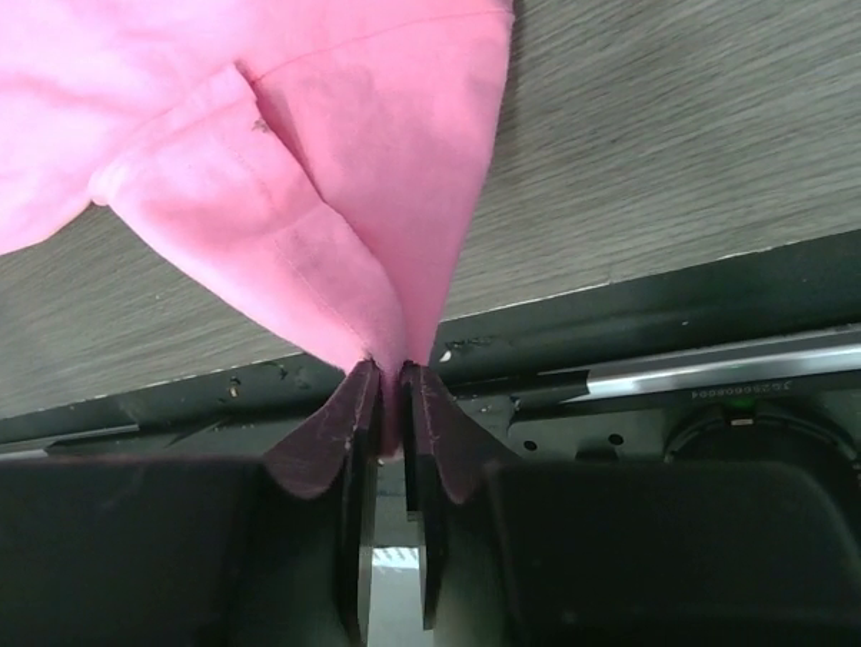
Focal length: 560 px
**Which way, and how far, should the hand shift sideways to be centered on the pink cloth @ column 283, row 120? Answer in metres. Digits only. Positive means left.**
+0.05

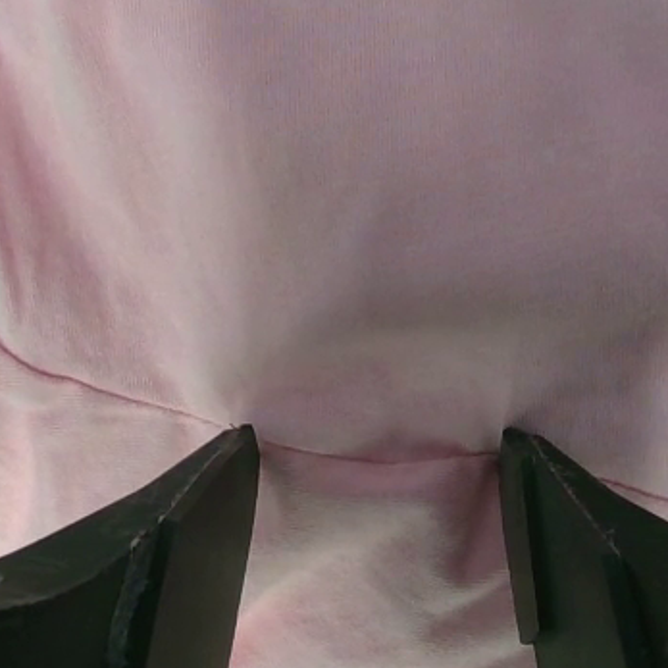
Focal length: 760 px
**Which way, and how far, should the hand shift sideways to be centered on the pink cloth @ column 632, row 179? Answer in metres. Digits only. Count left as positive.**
-0.04

